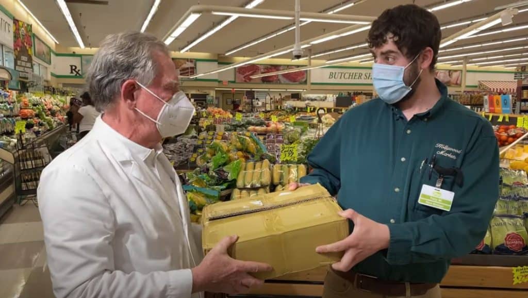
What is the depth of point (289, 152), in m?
3.83
